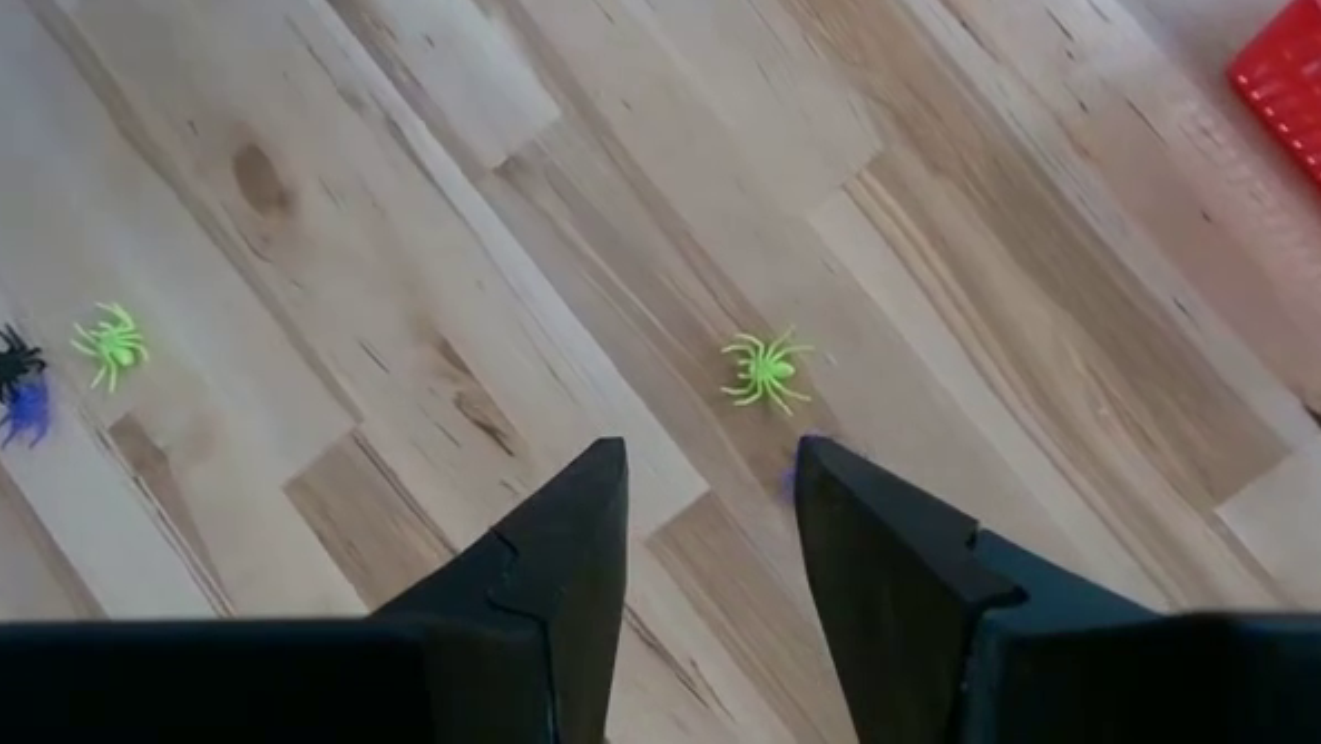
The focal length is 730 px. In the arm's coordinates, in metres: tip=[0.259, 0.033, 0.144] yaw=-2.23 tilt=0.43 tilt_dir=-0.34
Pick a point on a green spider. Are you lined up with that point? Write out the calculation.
Green spider: at (767, 370)
Spot straight below the gripper: (742, 413)
Offset right in the picture ≈ 0.010 m
Offset up in the picture ≈ 0.015 m
Picture right, in the arm's axes = (cos(yaw), sin(yaw)) = (cos(-2.23), sin(-2.23)) = (-0.612, -0.790)
Picture up, in the arm's axes = (-sin(yaw), cos(yaw)) = (0.790, -0.612)
Move = offset right × picture right + offset up × picture up = 0.010 × (-0.612, -0.790) + 0.015 × (0.790, -0.612) = (0.006, -0.017) m
Goal = tip + move = (0.259, 0.033) + (0.006, -0.017) = (0.265, 0.016) m
Length of the move = √(0.006² + (-0.017)²) = 0.018 m
Lined up (within 0.02 m)? 0.018 < 0.02, so yes
